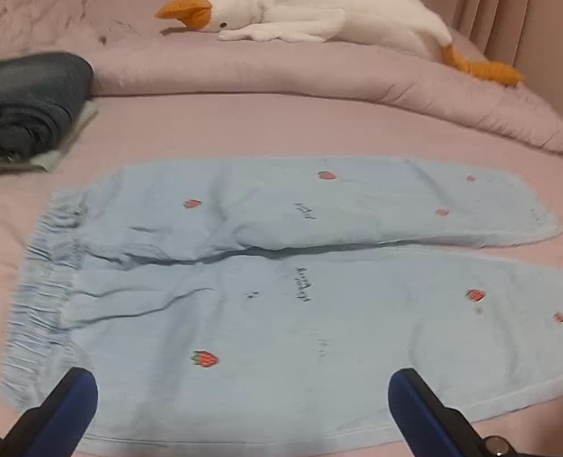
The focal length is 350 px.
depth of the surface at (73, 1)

Around 79.5cm.

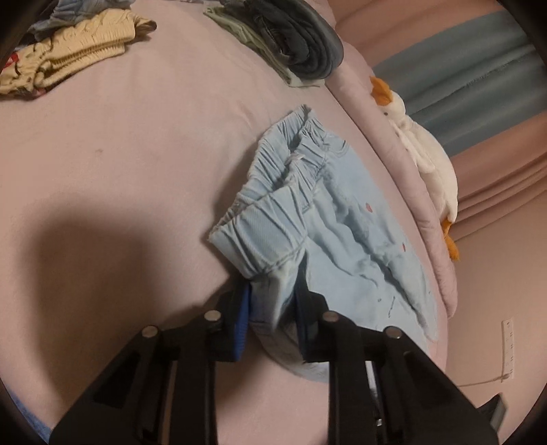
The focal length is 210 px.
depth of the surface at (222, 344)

Around 6.5cm.

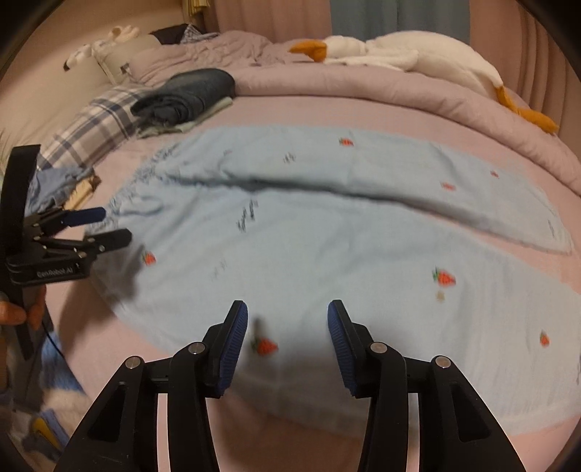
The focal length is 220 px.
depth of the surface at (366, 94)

Around 39.0cm.

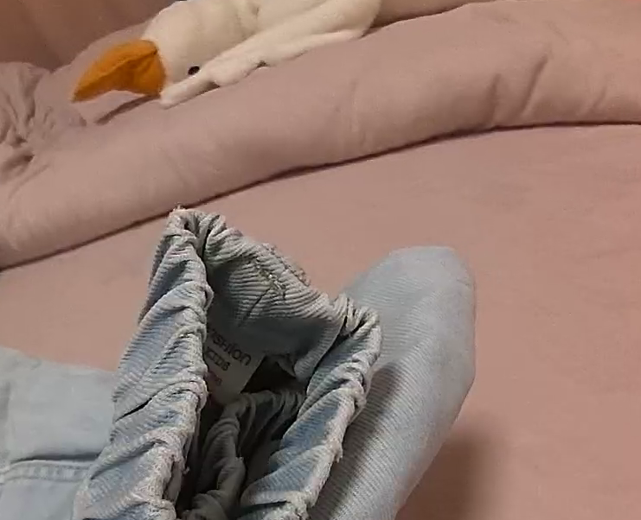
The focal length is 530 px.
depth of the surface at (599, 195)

Around 31.5cm.

